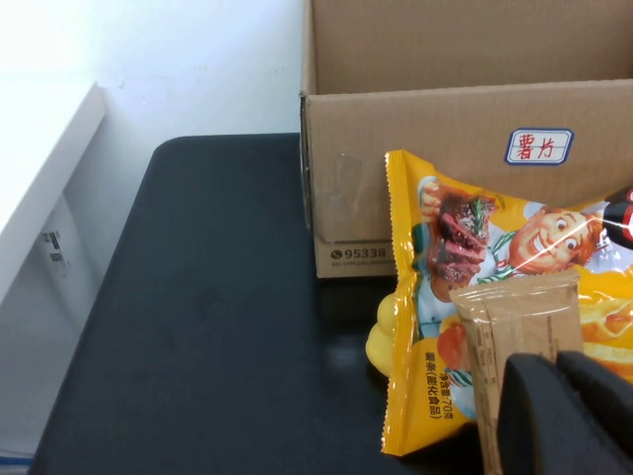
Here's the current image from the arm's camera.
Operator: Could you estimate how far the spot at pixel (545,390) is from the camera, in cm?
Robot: 9
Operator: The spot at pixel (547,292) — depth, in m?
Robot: 0.28
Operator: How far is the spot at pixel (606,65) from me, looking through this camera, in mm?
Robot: 558
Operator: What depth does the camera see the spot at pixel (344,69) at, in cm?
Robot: 56
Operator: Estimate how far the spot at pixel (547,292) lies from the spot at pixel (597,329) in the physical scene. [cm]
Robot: 4
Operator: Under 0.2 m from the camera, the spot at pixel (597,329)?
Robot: No
